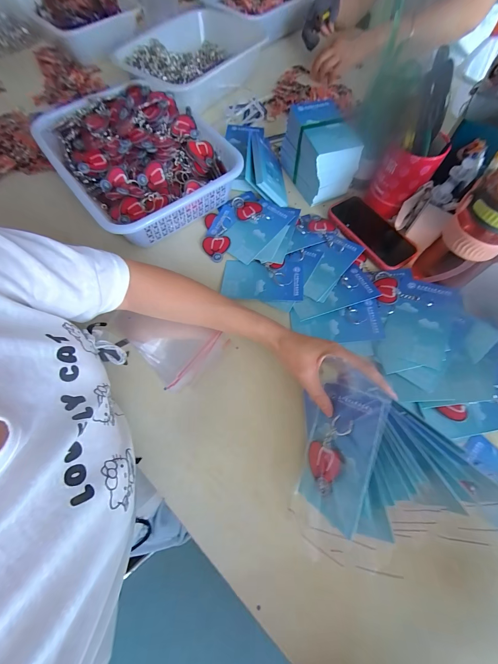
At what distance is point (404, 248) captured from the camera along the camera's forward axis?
0.49 metres

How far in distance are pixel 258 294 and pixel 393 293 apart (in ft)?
0.71

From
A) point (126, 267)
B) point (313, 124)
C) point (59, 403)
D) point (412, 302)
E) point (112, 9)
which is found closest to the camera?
point (59, 403)

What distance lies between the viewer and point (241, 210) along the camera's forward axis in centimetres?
50.7

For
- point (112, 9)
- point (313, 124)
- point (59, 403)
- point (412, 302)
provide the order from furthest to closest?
point (112, 9)
point (313, 124)
point (412, 302)
point (59, 403)

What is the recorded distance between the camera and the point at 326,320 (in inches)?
16.48

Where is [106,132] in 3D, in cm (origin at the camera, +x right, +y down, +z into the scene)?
(-27.3, -38.5, 50.4)

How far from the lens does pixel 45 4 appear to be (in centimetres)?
81.7

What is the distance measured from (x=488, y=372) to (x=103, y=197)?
0.68 m

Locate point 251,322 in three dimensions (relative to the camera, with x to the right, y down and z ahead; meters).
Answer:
(0.004, -0.014, 0.349)

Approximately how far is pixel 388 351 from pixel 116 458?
36.5cm

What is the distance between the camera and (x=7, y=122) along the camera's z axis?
63.2 cm

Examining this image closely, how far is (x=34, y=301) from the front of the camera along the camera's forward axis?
256 mm

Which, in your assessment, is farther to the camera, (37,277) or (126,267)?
(126,267)

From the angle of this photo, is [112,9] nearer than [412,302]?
No

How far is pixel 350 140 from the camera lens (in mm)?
424

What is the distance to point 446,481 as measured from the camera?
270 millimetres

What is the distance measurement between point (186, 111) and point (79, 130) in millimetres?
211

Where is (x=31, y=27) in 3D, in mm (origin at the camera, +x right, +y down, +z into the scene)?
(-647, -910, 778)

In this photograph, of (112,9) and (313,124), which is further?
(112,9)

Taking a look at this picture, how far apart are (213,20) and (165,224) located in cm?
76.4

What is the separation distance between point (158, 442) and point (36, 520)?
178 mm

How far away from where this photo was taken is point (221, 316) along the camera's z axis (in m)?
0.36
